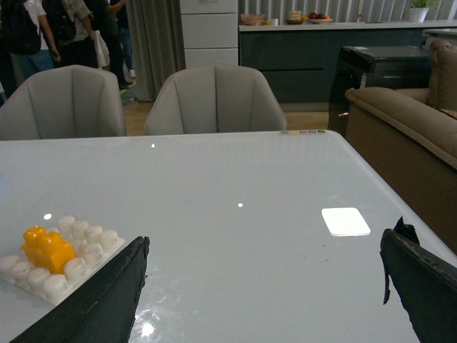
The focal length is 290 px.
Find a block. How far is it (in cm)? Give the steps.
Pixel: (48, 249)
Endpoints: (26, 230), (63, 265)
Span in pixels = sqrt((63 - 26)^2 + (265 - 230)^2) = 51 px
Real span: about 7.0 cm
Distance = focal length * real span / span in pixels = 290 * 7.0 / 51 = 39.8 cm
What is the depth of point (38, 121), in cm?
103.3
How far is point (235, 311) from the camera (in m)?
0.36
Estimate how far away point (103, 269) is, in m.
0.08
